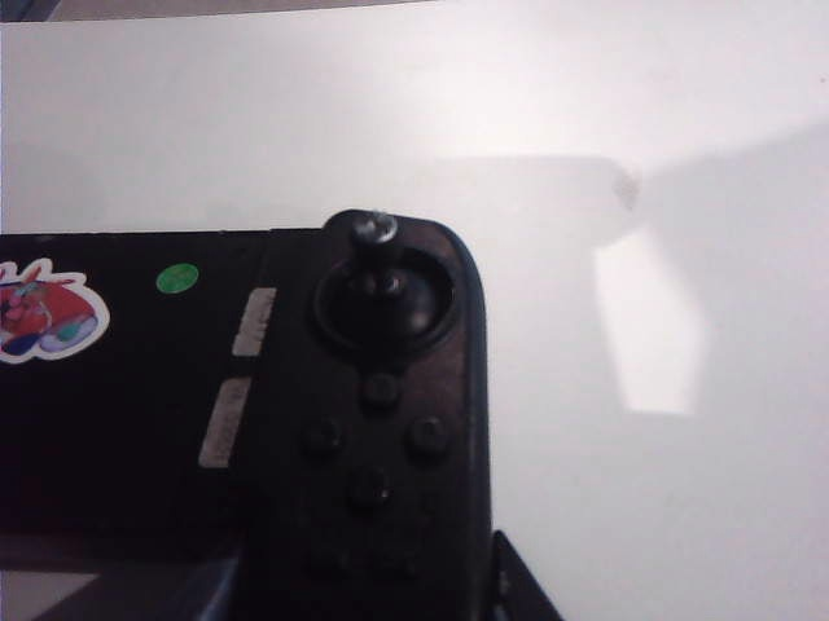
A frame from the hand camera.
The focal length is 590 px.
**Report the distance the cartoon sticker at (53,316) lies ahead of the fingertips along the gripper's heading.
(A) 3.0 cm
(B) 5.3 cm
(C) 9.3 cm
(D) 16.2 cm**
B

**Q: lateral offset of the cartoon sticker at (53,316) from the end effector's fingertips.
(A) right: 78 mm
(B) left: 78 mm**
B

